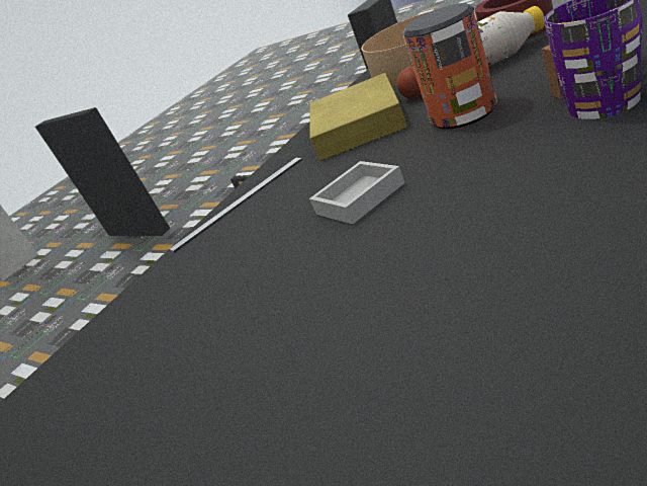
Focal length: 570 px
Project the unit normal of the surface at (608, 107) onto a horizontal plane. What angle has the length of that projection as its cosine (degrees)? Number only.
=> 7
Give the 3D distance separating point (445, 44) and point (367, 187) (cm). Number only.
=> 16.6
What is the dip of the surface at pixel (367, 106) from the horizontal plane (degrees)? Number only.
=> 0
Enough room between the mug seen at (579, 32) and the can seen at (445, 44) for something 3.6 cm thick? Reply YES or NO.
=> YES
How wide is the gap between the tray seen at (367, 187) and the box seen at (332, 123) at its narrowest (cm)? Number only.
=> 9.0
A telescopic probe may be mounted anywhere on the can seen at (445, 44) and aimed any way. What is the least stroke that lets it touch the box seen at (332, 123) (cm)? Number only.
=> 2.9
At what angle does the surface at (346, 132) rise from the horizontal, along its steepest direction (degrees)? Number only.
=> 90
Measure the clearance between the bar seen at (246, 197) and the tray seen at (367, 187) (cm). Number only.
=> 13.2
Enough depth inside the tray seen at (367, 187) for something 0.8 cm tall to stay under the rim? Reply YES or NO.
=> YES
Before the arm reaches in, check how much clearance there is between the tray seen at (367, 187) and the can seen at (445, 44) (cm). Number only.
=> 9.9
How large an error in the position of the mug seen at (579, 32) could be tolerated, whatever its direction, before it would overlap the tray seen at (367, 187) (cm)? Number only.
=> 16.3
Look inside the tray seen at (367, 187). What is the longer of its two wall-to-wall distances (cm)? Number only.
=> 6.3
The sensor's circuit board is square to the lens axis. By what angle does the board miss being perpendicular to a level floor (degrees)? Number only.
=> 28
